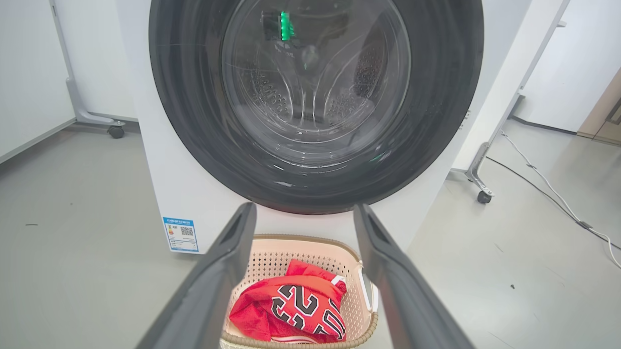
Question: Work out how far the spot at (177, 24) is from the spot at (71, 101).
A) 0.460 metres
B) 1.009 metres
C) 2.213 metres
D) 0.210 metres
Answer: B) 1.009 metres

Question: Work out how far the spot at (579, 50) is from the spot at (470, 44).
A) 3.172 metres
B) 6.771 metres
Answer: A) 3.172 metres

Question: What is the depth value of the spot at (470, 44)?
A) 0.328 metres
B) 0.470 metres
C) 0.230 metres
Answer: A) 0.328 metres

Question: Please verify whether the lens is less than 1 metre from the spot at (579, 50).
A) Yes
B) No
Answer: B) No

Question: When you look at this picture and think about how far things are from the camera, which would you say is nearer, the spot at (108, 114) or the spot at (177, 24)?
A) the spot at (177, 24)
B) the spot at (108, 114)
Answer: A) the spot at (177, 24)

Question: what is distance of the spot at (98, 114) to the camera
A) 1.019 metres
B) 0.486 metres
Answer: A) 1.019 metres

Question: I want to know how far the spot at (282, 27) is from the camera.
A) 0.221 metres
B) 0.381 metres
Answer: B) 0.381 metres

